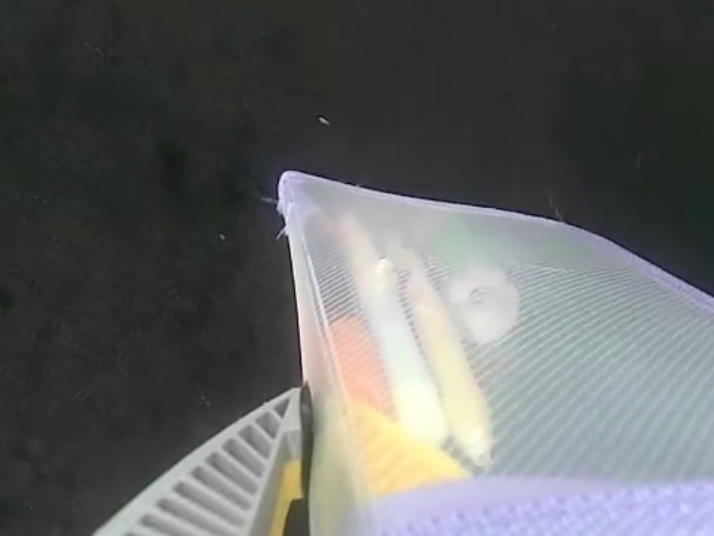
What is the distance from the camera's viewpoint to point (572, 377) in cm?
19.4

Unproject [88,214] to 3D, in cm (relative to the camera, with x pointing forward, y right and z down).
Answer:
(25.8, -10.0, -2.0)

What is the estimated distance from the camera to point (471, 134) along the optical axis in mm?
270

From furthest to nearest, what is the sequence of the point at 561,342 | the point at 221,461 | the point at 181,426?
the point at 181,426, the point at 561,342, the point at 221,461

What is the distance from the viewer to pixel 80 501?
0.865 ft

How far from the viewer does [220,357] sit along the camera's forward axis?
26.6cm

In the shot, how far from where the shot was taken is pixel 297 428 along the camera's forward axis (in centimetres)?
12.2

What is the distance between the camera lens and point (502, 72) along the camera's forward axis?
0.270 meters

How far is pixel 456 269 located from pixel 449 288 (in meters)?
0.011

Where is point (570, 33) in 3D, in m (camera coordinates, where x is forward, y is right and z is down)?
(0.271, 0.086, -0.094)

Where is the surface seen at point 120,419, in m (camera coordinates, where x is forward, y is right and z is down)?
(0.264, -0.091, 0.059)

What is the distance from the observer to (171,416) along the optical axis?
0.266m

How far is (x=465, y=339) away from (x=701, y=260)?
144 mm

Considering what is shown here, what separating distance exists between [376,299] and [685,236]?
15.5cm

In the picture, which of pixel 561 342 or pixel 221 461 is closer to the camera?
pixel 221 461

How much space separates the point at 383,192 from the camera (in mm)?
268

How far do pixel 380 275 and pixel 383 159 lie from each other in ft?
0.222

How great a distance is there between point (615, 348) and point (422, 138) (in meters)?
0.112

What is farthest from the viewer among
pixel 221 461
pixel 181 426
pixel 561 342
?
pixel 181 426

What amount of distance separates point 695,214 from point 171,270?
21.6cm

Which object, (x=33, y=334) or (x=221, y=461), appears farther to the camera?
(x=33, y=334)

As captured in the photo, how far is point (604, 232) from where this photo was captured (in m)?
0.278

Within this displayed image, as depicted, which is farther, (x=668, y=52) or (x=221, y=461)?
(x=668, y=52)
